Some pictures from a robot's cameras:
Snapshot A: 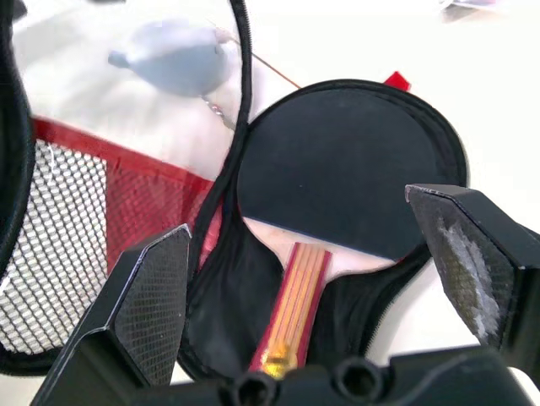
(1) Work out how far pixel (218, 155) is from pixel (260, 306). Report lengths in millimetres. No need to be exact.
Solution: 123 millimeters
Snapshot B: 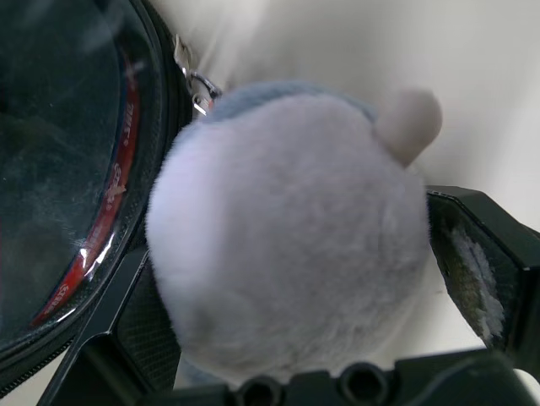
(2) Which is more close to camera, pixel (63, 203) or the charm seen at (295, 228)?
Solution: the charm seen at (295, 228)
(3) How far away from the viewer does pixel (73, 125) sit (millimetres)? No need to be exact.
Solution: 113 millimeters
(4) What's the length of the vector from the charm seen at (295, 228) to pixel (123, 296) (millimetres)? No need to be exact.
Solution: 37 millimeters
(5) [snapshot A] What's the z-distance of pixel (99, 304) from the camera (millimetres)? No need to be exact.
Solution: 65 millimeters
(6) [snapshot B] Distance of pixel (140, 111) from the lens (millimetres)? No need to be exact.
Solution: 117 millimeters
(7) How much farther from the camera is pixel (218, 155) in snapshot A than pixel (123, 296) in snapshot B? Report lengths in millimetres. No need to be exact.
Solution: 200 millimeters
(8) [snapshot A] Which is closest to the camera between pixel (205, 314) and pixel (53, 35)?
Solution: pixel (205, 314)
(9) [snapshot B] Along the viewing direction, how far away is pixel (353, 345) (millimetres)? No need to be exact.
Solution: 72 millimeters
